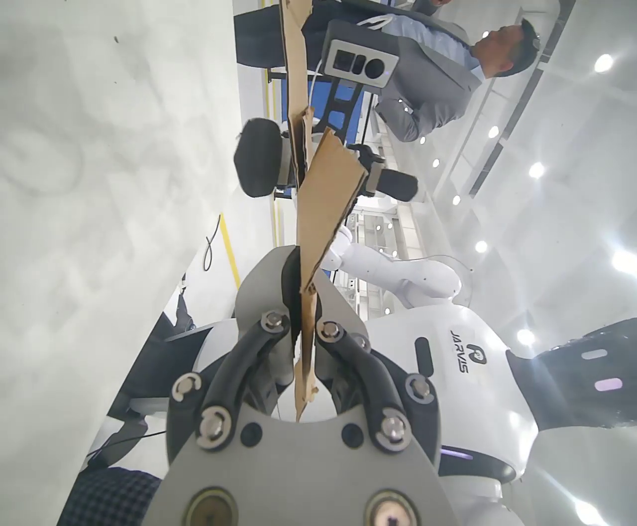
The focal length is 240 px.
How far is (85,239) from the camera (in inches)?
9.35

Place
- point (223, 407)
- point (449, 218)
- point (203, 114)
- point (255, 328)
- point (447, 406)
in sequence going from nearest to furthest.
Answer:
point (223, 407) < point (255, 328) < point (447, 406) < point (203, 114) < point (449, 218)

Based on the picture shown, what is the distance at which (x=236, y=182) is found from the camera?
64.2 centimetres

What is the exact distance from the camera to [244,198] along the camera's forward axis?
7.713ft

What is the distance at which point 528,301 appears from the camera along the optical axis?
371.2 cm

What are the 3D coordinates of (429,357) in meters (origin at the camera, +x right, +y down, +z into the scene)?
(0.207, 0.149, 0.386)

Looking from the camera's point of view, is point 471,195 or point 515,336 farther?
point 471,195

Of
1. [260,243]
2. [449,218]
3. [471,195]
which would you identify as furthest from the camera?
[449,218]

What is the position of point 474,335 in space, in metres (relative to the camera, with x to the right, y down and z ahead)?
(0.289, 0.117, 0.395)

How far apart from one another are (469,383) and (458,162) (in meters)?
6.37

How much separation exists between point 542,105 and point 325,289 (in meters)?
5.80

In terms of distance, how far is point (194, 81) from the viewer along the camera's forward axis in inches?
14.74

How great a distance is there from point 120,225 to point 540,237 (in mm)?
5182

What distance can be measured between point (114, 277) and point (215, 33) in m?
0.46

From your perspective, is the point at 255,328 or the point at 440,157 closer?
the point at 255,328

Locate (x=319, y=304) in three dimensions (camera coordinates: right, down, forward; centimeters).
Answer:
(0.7, 1.6, 10.3)

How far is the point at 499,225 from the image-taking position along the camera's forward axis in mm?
4273

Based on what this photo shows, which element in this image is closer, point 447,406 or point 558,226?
point 447,406

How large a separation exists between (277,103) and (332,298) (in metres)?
3.34

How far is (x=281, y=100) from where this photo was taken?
110.04 inches

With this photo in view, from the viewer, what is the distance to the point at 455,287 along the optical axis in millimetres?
550

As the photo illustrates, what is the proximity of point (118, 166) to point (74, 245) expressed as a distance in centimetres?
10.3

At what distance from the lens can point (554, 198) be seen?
11.087ft
